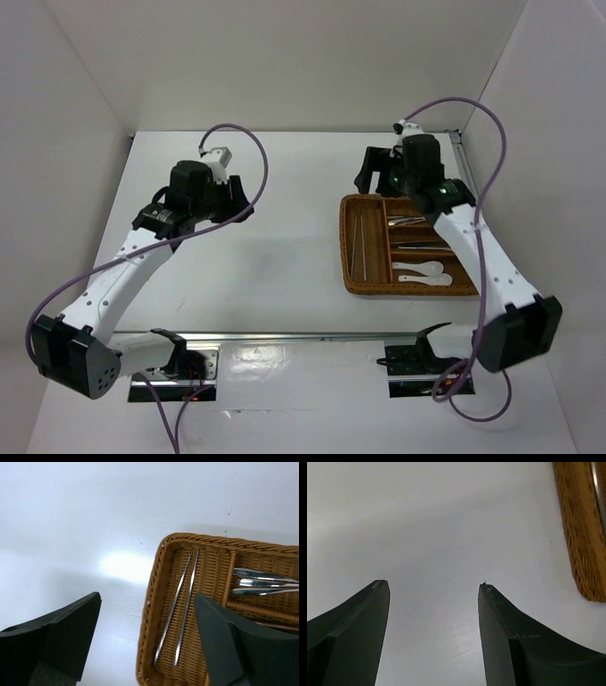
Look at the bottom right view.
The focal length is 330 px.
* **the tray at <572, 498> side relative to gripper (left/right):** right
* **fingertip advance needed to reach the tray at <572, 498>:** 22.3 centimeters
